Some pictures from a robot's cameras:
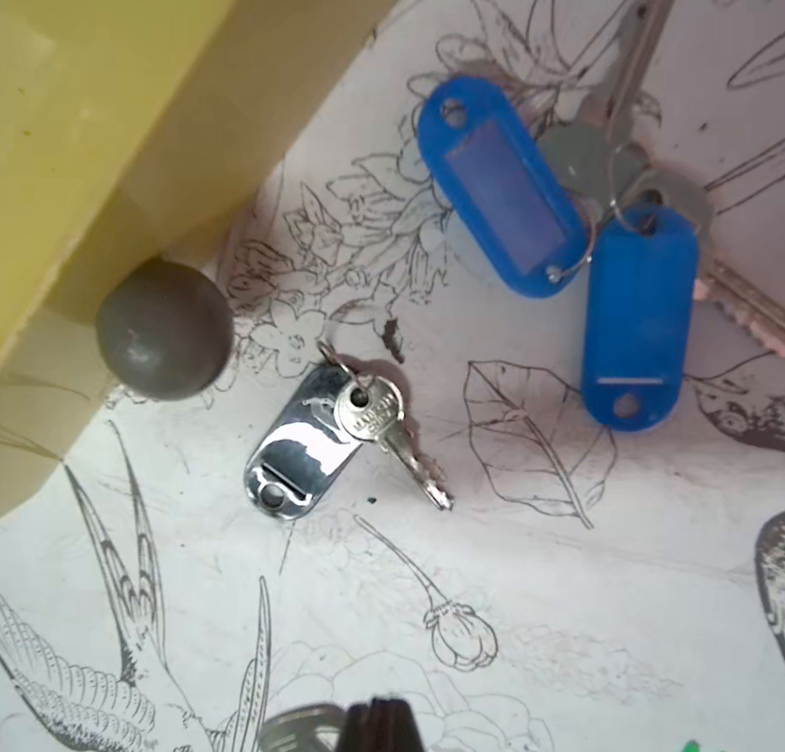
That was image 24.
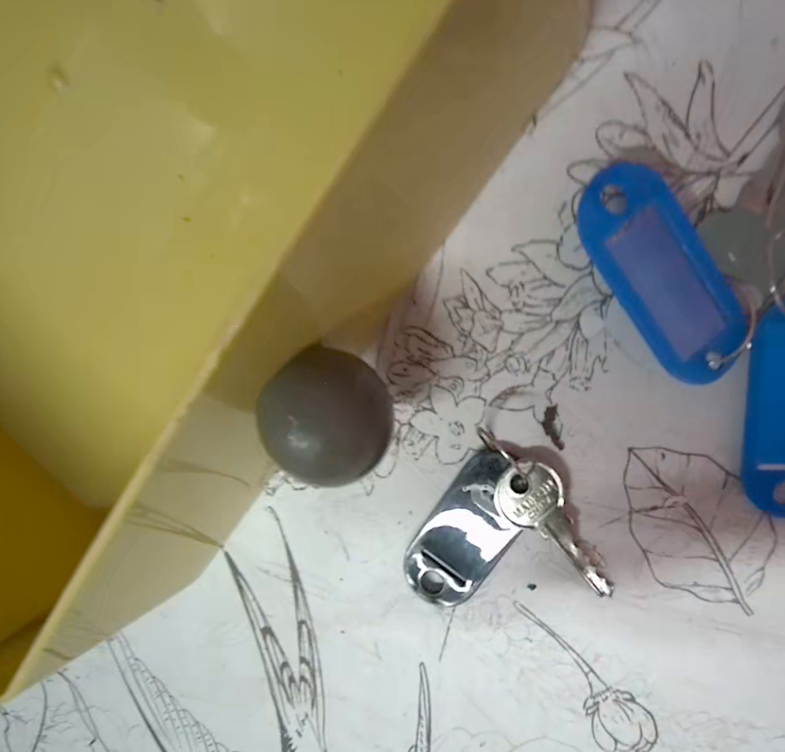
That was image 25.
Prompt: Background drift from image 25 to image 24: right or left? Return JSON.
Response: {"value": "left"}

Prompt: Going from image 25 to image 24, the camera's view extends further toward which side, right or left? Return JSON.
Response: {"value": "right"}

